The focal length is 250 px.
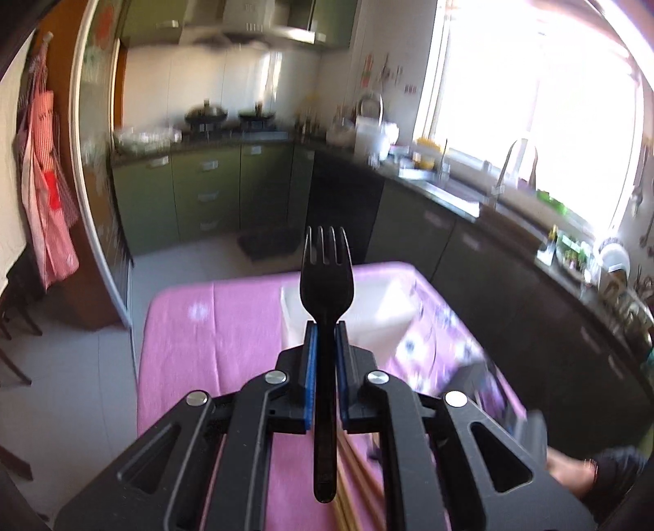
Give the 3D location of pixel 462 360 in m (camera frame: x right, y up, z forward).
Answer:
(0.256, -0.171, 0.391)

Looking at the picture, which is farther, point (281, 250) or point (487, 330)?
point (281, 250)

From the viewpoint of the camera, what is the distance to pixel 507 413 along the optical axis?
0.940ft

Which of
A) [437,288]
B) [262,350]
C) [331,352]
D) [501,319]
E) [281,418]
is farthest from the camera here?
[437,288]

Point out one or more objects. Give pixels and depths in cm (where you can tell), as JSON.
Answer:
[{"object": "dark counter", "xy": [520, 233], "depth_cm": 69.5}, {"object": "fork", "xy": [326, 286], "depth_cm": 12.5}, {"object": "sink tap", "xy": [501, 178], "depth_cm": 95.4}, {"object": "bright window", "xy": [531, 94]}]

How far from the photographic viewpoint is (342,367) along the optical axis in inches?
3.47

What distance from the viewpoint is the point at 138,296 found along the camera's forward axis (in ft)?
4.141

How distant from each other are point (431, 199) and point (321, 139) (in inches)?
43.06

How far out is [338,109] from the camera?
1771 millimetres

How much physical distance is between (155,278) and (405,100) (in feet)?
6.945

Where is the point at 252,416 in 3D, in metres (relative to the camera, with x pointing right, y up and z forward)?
(-0.020, -0.042, 0.061)

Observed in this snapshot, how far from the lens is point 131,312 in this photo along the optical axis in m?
1.145

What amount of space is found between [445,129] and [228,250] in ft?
5.858

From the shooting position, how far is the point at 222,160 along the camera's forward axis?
1.454 meters

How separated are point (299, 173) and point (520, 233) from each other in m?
1.460

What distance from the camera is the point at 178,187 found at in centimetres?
137.2

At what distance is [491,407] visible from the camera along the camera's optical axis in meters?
0.299
